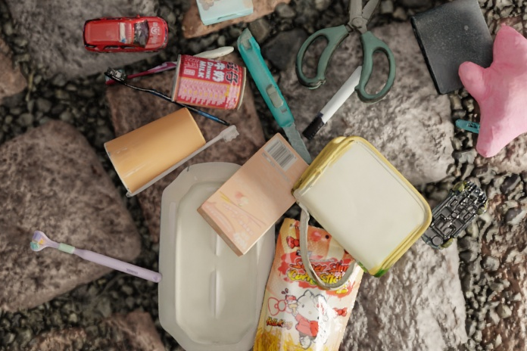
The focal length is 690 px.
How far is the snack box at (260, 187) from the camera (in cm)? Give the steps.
Edge pixels: (218, 234), (299, 155)
Physical size parallel to the image plane ≈ 15.1 cm
Apparent size = √((299 − 218)² + (234 − 155)²) = 113 px
Depth = focal length × physical size / apparent size = 690 × 15.1 / 113 = 92.2 cm
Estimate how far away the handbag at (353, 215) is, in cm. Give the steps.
Edge pixels: (317, 156), (409, 247)
Physical size parallel to the image plane ≈ 17.1 cm
Apparent size = √((409 − 317)² + (247 − 156)²) = 129 px
Depth = focal length × physical size / apparent size = 690 × 17.1 / 129 = 91.5 cm
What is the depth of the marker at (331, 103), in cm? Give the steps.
Edge pixels: (361, 72), (305, 138)
Physical size parallel to the image plane ≈ 11.9 cm
Apparent size = √((361 − 305)² + (138 − 72)²) = 87 px
Depth = focal length × physical size / apparent size = 690 × 11.9 / 87 = 94.4 cm
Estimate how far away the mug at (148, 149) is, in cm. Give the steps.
Edge pixels: (115, 170), (199, 128)
Physical size parallel to the image plane ≈ 12.8 cm
Apparent size = √((199 − 115)² + (170 − 128)²) = 94 px
Depth = focal length × physical size / apparent size = 690 × 12.8 / 94 = 94.0 cm
